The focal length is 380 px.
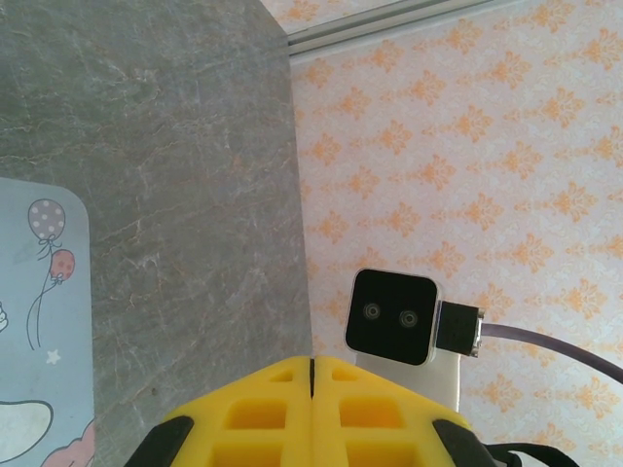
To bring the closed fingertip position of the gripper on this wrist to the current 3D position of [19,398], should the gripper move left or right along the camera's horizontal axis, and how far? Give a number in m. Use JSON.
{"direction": "left", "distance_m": 0.106}

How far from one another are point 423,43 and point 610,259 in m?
0.44

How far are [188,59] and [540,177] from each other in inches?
20.38

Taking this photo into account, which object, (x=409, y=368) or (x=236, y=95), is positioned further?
(x=236, y=95)

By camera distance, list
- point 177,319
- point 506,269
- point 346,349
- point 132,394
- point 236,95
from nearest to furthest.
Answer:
point 132,394 → point 177,319 → point 236,95 → point 506,269 → point 346,349

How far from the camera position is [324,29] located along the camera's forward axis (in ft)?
2.19

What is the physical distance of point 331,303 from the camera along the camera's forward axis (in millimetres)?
684

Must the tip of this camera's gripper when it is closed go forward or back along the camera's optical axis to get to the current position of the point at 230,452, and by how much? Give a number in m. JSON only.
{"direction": "back", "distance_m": 0.035}

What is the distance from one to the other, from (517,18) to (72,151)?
2.122 feet

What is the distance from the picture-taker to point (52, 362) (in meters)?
0.15

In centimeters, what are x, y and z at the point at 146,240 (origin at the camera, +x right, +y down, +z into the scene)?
(-12.8, 0.5, 30.5)

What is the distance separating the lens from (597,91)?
1.796ft

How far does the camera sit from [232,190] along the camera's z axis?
436 mm

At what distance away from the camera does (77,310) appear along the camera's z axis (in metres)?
0.16

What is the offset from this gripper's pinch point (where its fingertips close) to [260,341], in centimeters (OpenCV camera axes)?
(-5.8, 9.6, 37.2)

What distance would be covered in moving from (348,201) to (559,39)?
39.9 centimetres

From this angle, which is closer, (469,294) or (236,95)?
(236,95)

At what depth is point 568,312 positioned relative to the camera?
0.56 m

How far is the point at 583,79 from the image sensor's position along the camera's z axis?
1.816ft

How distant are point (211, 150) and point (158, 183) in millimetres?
96

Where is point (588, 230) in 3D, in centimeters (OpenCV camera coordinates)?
(41.0, -0.6, 55.2)

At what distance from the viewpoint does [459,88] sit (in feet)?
2.02

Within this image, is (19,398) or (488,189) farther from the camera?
(488,189)

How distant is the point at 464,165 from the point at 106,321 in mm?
552

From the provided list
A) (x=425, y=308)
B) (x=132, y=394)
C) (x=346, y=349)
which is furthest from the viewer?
(x=346, y=349)

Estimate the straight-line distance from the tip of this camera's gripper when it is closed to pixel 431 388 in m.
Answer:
0.10

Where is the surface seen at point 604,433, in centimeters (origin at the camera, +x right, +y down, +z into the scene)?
(42.9, 28.6, 54.7)
